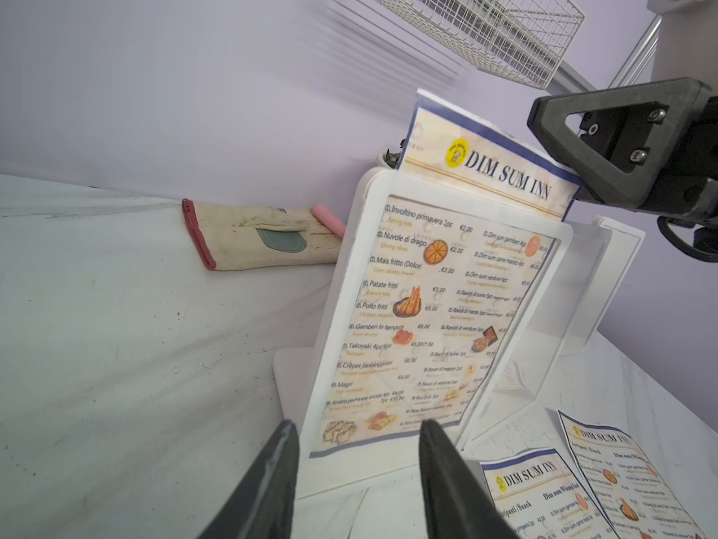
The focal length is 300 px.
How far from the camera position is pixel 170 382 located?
0.247 metres

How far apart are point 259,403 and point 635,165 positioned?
0.308 m

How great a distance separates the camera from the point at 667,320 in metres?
0.619

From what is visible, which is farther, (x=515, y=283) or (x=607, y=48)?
(x=607, y=48)

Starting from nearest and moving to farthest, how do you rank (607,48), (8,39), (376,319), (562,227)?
(376,319)
(562,227)
(8,39)
(607,48)

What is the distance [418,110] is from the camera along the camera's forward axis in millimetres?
128

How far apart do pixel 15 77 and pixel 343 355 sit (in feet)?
1.571

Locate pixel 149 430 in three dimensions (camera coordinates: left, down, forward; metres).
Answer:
(0.148, 0.106, 0.217)

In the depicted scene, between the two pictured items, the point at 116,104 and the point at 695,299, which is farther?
the point at 695,299

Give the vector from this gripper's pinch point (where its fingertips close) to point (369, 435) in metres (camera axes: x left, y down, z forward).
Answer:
(-0.006, 0.060, 0.117)

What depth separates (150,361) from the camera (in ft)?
0.832

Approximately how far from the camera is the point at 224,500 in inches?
7.98

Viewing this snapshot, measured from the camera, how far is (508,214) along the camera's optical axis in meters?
0.174

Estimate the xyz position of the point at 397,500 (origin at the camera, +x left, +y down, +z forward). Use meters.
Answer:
(-0.031, 0.171, 0.241)

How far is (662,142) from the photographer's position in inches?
6.49

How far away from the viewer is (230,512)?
6.2cm

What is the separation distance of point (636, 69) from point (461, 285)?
864 millimetres

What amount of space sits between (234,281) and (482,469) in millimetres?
322

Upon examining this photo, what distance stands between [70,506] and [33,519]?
0.014 m

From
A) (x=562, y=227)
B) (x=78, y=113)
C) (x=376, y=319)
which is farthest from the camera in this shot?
(x=78, y=113)

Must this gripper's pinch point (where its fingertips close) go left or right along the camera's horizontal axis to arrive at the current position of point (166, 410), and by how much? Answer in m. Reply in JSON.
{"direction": "left", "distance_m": 0.146}

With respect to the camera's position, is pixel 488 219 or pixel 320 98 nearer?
pixel 488 219

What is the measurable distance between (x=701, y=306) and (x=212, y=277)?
2.861ft

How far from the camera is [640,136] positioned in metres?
0.171

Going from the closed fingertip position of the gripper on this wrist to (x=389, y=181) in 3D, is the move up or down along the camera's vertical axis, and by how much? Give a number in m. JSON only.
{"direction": "up", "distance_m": 0.086}

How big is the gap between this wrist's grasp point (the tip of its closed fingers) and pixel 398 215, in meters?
0.090

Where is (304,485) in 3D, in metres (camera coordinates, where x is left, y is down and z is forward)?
(0.041, 0.149, 0.226)
